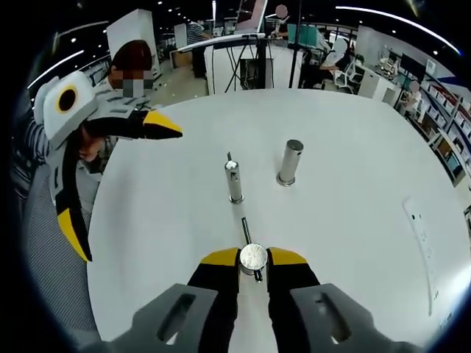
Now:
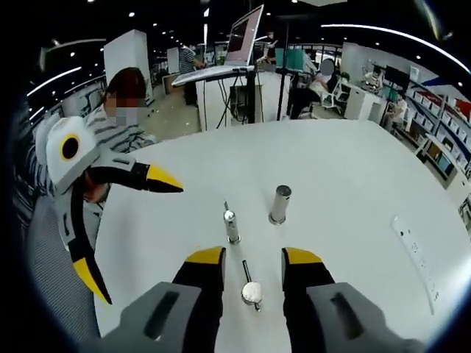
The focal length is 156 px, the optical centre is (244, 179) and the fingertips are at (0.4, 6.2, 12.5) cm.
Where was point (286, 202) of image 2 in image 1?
[297, 159]
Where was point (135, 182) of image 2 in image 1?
[132, 131]
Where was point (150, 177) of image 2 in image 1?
[147, 121]
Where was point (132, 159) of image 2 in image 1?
[131, 108]
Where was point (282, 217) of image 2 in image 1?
[292, 178]
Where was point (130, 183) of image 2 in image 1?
[127, 133]
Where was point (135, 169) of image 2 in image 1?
[133, 116]
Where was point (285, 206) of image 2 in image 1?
[295, 164]
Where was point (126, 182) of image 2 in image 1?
[124, 133]
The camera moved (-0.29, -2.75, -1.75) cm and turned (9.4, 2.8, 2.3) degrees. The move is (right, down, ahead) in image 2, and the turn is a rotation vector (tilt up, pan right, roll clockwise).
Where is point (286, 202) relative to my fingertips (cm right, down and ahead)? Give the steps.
Match in image 1: (297, 159)
Lens distortion: too large to triangulate
Estimated depth ≈ 19.4 cm
Right of the camera ≈ 5.4 cm
Down from the camera ≈ 2.9 cm
From the fingertips = (right, down, depth) − fingertips = (5.4, 2.9, 19.4) − (0.4, 6.2, 12.5) = (5.0, -3.3, 6.9) cm
Between the fingers? no
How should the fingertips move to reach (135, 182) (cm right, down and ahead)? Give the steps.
Match in image 1: (132, 131)
Lens distortion: too large to triangulate
Estimated depth ≈ 15.2 cm
Right of the camera ≈ -13.0 cm
Down from the camera ≈ 0.4 cm
From the fingertips = (right, down, depth) − fingertips = (-13.0, 0.4, 15.2) − (0.4, 6.2, 12.5) = (-13.4, -5.8, 2.7) cm
Between the fingers? no
